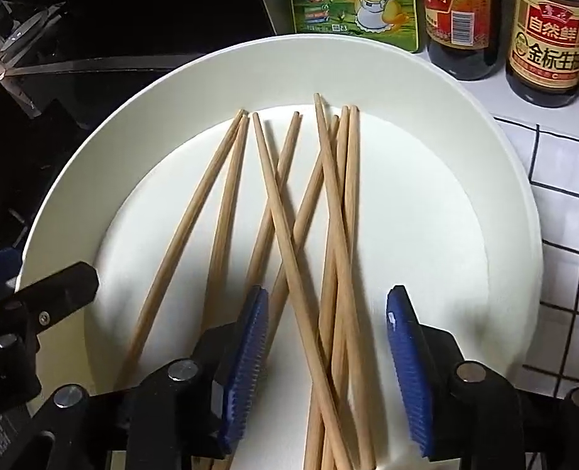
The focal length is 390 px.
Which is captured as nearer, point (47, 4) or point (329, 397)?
point (329, 397)

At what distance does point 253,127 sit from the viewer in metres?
0.280

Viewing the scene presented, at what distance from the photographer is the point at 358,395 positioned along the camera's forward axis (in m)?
0.168

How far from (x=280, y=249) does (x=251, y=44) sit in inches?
5.62

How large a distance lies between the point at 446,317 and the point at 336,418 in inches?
2.86

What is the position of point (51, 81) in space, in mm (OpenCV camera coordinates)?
(-431, -261, 554)

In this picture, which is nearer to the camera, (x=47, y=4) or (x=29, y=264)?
(x=29, y=264)

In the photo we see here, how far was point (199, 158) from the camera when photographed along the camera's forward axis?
0.922 ft

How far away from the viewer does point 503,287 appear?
15.1 cm

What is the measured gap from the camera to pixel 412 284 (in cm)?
19.1

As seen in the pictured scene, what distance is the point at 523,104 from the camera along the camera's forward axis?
0.830ft

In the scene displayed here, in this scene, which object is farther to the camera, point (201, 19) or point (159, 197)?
point (201, 19)

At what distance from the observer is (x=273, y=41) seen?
0.239 m

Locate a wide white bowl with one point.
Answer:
(513, 190)

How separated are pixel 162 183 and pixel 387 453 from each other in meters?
0.235

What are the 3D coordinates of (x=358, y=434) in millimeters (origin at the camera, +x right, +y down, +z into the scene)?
(30, 92, 159)

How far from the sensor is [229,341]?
9.3cm

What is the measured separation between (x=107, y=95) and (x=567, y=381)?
0.546m
